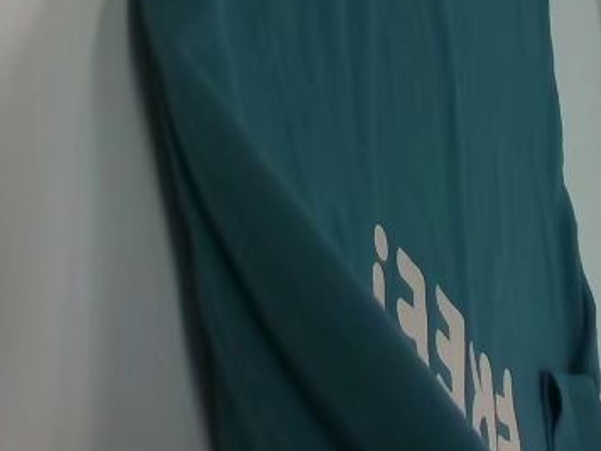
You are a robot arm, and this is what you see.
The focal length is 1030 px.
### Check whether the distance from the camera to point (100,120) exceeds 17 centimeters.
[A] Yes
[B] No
[A] Yes

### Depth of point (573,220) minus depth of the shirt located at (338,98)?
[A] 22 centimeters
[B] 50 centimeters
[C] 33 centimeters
[C] 33 centimeters

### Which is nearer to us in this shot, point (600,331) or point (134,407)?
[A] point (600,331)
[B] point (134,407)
[B] point (134,407)

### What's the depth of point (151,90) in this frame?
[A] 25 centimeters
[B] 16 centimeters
[A] 25 centimeters

